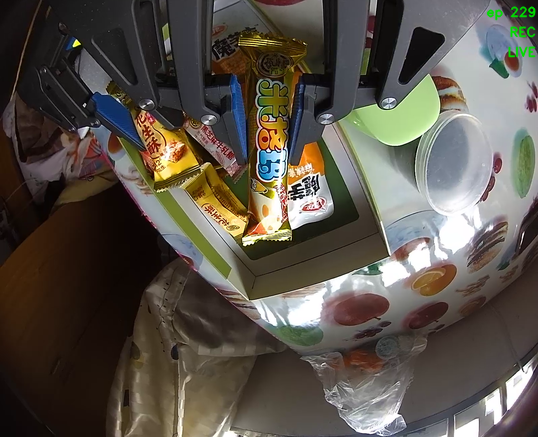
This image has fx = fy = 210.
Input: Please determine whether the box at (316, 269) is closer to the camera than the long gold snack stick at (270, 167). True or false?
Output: false
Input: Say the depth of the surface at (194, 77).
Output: 5.5 centimetres
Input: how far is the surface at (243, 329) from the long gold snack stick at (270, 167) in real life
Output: 49.0 centimetres
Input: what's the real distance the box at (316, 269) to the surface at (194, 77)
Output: 17.9 centimetres
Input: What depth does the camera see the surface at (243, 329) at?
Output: 46.6 centimetres
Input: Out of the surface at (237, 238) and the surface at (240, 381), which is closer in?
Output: the surface at (237, 238)
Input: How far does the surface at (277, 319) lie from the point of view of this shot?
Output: 27.8 centimetres
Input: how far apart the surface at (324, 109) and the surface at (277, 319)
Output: 28.9 centimetres
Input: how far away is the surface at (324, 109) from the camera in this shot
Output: 7.4 centimetres
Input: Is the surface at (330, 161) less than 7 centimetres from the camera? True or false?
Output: false
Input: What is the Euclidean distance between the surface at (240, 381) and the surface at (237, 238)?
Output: 51.6 centimetres
